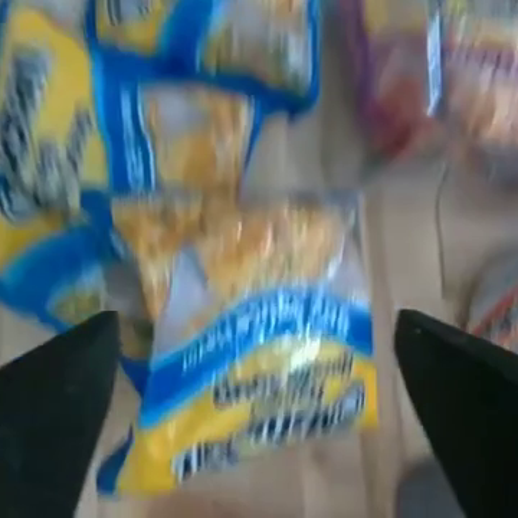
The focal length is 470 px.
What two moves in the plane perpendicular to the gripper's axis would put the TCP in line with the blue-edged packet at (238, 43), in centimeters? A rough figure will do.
left 1, up 7
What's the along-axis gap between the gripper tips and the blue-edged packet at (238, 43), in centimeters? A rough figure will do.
14
